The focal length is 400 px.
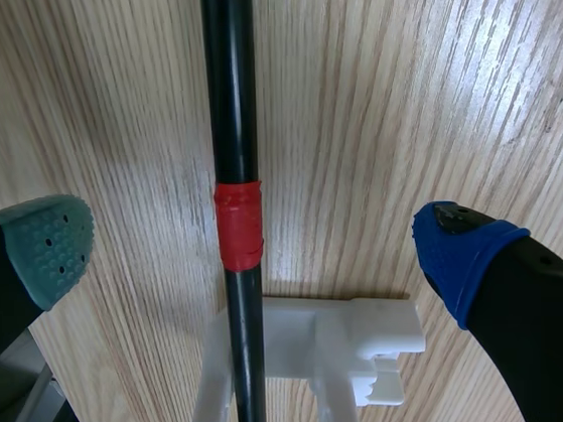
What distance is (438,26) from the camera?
104mm

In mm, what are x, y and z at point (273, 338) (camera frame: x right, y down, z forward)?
(-3, 52, 163)

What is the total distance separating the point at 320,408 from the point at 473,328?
79mm

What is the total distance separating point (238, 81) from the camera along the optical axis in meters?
0.093

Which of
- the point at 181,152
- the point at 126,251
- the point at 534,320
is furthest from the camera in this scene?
the point at 126,251

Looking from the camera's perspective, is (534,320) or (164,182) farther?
(164,182)

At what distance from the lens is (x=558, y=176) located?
0.130 meters

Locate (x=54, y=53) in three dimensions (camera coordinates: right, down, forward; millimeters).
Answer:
(-64, -45, 111)

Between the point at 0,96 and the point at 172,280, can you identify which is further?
the point at 172,280

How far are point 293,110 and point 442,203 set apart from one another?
0.052 m

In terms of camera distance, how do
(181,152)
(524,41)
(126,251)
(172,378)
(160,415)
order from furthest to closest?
(160,415)
(172,378)
(126,251)
(181,152)
(524,41)

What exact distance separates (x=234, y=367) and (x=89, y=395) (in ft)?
0.409

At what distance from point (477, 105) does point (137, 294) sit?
14.9 cm

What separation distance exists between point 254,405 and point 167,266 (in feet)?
0.207

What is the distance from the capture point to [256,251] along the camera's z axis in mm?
118

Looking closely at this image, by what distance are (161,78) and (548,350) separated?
11.5 centimetres

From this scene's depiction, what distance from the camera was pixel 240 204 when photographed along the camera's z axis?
0.352 feet

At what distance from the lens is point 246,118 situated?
0.098 m

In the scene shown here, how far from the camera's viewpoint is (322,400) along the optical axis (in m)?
0.145

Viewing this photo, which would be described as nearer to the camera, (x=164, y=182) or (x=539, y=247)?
(x=539, y=247)

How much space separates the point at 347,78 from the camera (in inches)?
4.49

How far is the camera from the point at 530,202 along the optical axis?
136mm

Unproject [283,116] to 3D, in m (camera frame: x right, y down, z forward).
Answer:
(0.001, -0.029, 0.122)
